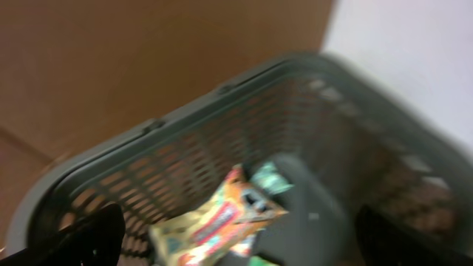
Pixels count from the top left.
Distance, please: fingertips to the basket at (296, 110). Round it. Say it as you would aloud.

Thirty-six centimetres.

